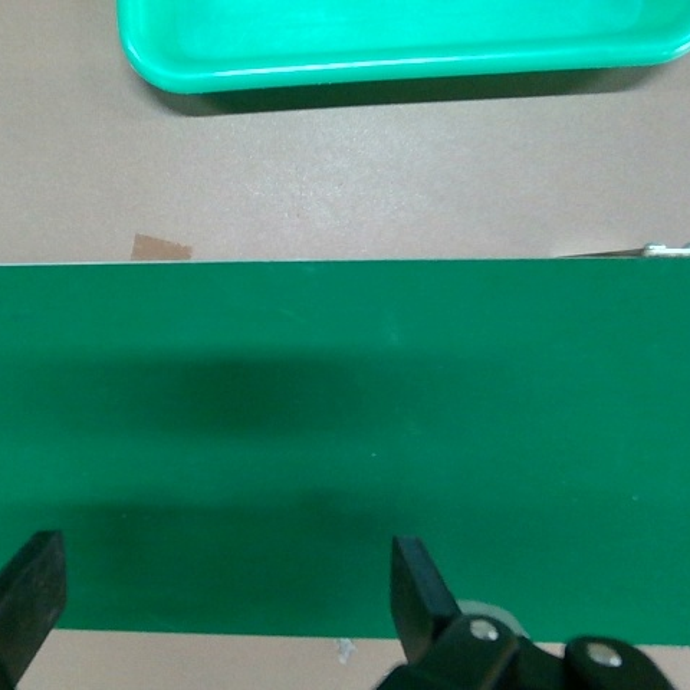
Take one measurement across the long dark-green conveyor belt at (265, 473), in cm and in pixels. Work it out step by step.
Physical size ≈ 14.4 cm
Edges: (265, 263), (265, 633)
Apparent size = 633 - 263 = 370 px
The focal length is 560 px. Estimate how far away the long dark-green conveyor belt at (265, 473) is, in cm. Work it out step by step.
Distance from the camera = focal length * physical size / apparent size = 560 * 14.4 / 370 = 21.8 cm
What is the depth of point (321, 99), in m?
0.261
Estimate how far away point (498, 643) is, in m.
0.100
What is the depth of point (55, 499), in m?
0.219
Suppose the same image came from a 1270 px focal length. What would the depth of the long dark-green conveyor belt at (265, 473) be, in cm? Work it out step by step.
Distance from the camera = focal length * physical size / apparent size = 1270 * 14.4 / 370 = 49.4 cm
